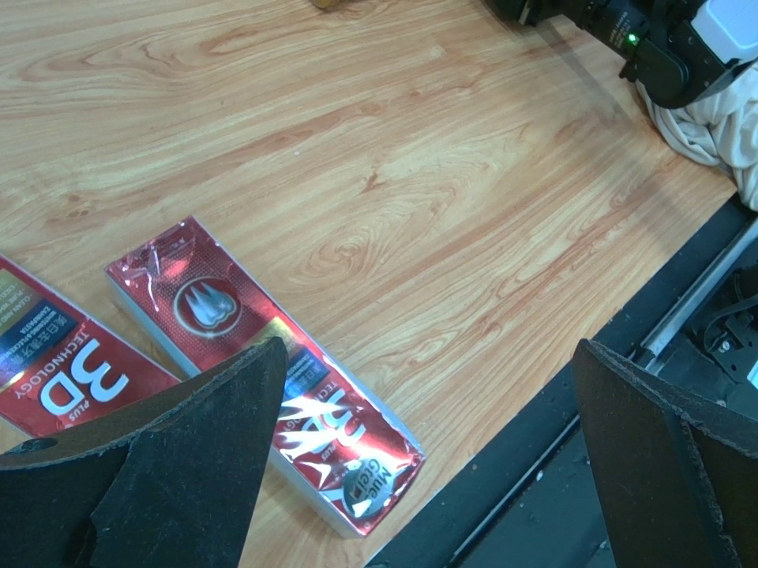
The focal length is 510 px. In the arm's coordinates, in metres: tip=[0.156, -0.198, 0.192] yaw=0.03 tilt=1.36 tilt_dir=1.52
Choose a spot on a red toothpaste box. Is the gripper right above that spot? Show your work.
Red toothpaste box: at (346, 454)
Going straight down, the gripper lands at: (331, 441)
Gap right in the image ≈ 0.009 m
Gap up in the image ≈ -0.006 m
Image right, in the arm's axes = (cos(yaw), sin(yaw)) = (cos(0.03), sin(0.03)) = (1.000, 0.030)
Image up, in the arm's axes = (-sin(yaw), cos(yaw)) = (-0.030, 1.000)
Move = gap right × image right + gap up × image up = 0.009 × (1.000, 0.030) + (-0.006) × (-0.030, 1.000) = (0.009, -0.006) m
Goal = tip + move = (0.156, -0.198) + (0.009, -0.006) = (0.165, -0.204) m
Length of the move = √(0.009² + (-0.006)²) = 0.011 m
Lined up (within 0.02 m)? 0.011 < 0.02, so yes
